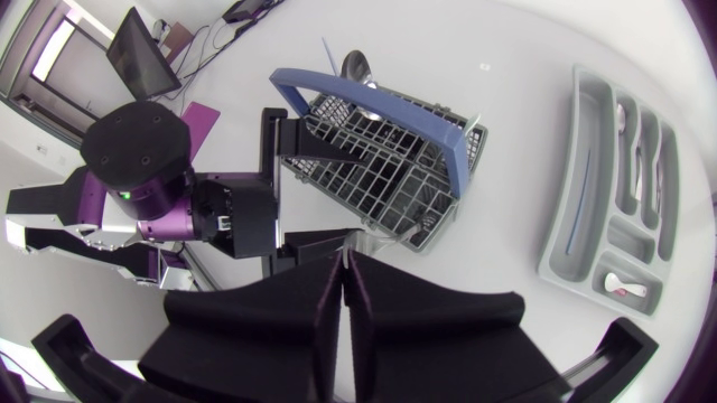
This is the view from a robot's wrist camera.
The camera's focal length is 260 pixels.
Is the spot at pixel 353,35 nearer to the point the photo was taken from than the spot at pixel 314,83?
[a] No [b] Yes
a
Of the spot at pixel 207,77 and the spot at pixel 409,264, which is a longer way from the camera?
[a] the spot at pixel 409,264 [b] the spot at pixel 207,77
b
Can you estimate how far the spot at pixel 385,153 is from the spot at pixel 207,77?
[a] 52.4 cm [b] 83.1 cm [c] 33.0 cm [d] 20.8 cm
b
Work out how far the spot at pixel 312,113 is from the camera's viewpoint.
[a] 138.4 cm [b] 66.2 cm [c] 31.7 cm
c
depth from camera for the spot at pixel 566,156
[a] 8.7 cm [b] 15.8 cm [c] 4.8 cm [d] 28.6 cm
d
Compute the depth of the spot at pixel 385,153 in camera coordinates.
[a] 12.1 cm [b] 26.2 cm [c] 56.7 cm
b
Next, the distance between the spot at pixel 312,113 and the spot at pixel 353,35.
[a] 35.9 cm [b] 20.4 cm
a
